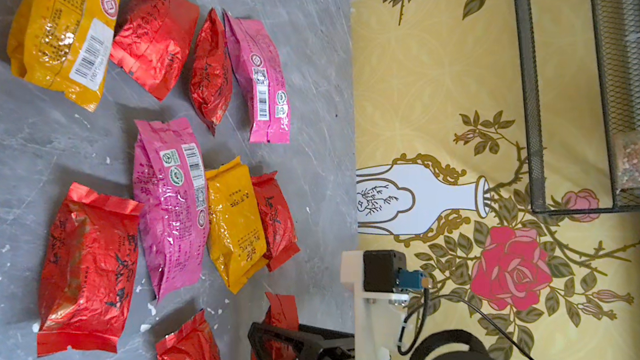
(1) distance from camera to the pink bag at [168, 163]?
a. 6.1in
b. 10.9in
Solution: b
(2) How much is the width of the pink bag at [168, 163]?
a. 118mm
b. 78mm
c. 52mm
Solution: c
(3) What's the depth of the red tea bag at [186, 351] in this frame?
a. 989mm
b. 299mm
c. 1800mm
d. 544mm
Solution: b
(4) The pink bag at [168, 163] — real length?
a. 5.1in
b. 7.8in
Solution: a
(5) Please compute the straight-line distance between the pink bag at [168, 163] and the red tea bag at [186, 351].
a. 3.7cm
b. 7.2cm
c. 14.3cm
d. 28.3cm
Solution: c
